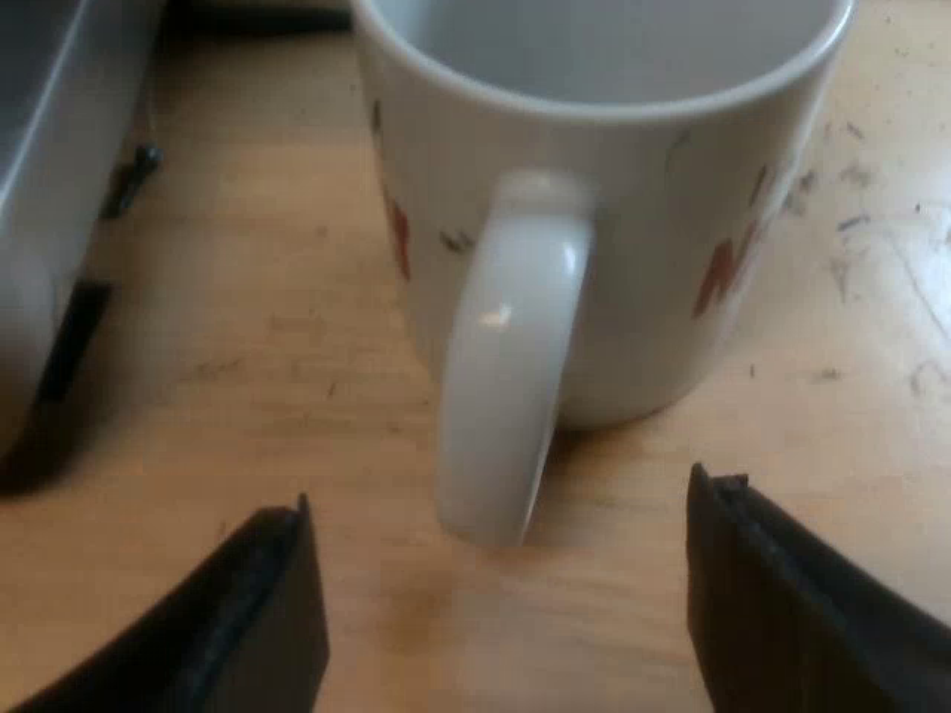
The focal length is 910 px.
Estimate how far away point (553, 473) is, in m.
0.203
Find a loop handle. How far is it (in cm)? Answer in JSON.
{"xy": [505, 372], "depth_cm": 12.7}
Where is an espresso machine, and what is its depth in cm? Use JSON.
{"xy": [45, 223], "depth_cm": 19.1}
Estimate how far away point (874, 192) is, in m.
0.251
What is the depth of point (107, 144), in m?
0.221
